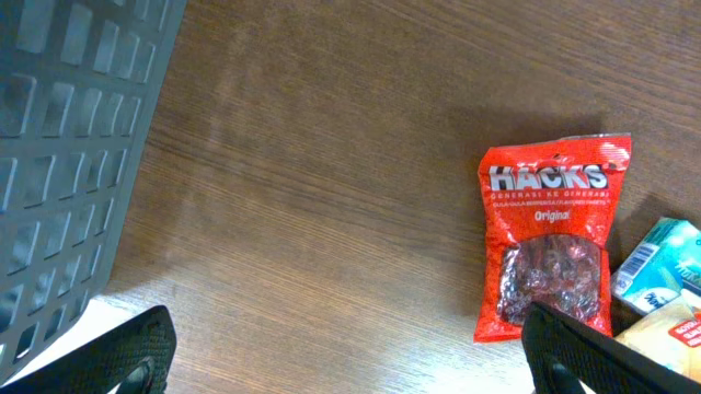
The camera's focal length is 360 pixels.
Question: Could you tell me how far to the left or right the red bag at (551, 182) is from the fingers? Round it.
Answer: Right: 15 centimetres.

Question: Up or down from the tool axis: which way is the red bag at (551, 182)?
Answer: Down.

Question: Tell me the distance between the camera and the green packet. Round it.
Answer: 27 centimetres.

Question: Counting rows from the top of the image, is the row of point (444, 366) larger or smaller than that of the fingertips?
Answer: Larger.

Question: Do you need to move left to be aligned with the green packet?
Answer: No.

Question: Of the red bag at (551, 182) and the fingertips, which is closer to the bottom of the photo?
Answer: The fingertips.

